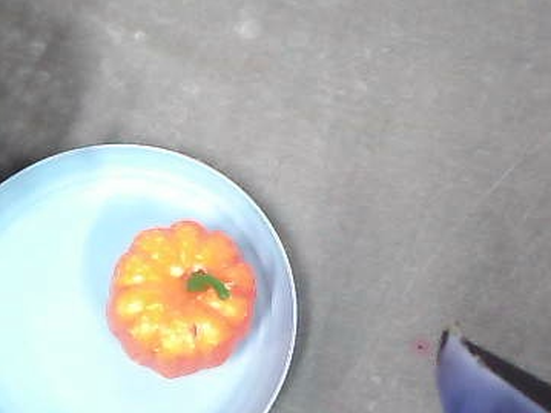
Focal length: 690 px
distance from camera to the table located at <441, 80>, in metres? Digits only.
0.487

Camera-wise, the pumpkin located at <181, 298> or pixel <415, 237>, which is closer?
pumpkin located at <181, 298>

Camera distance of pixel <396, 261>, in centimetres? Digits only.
42.7

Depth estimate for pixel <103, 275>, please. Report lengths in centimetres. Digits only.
39.9

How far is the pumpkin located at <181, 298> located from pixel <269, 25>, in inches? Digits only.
9.2

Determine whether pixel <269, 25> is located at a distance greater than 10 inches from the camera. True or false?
True.

